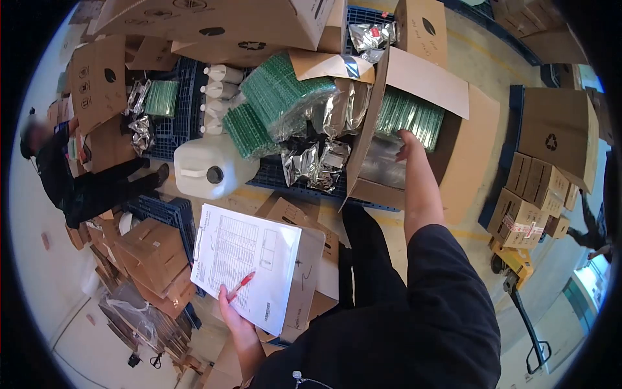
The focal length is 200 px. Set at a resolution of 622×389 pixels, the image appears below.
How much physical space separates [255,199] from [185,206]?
61.7 cm

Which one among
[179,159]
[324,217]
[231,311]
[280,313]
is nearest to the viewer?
[280,313]

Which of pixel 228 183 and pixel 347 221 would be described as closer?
pixel 228 183

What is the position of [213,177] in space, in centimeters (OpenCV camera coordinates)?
(-36.5, -6.7, 65.4)

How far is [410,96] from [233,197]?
1235 millimetres

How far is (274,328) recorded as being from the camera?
0.311 meters

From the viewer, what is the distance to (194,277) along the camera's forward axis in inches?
16.72

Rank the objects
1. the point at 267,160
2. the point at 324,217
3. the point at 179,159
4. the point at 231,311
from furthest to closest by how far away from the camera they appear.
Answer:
the point at 324,217, the point at 267,160, the point at 179,159, the point at 231,311

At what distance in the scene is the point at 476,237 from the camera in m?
1.157

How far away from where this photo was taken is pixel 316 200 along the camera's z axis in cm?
121.7

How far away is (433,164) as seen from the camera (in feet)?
2.158

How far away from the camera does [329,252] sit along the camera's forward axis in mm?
726

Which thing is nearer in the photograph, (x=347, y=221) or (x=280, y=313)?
(x=280, y=313)

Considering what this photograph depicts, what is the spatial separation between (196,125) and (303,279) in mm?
1302

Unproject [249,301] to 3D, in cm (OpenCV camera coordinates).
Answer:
(-13.2, 21.3, 34.8)

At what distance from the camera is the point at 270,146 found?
753mm

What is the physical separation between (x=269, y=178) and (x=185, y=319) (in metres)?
2.407

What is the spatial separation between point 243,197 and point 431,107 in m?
1.220

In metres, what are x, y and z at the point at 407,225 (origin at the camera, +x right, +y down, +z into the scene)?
(0.164, 0.053, 0.326)

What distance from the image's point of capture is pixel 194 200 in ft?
4.416

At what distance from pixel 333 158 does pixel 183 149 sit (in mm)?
653

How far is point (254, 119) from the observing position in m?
0.720

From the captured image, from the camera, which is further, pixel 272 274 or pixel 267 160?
pixel 267 160
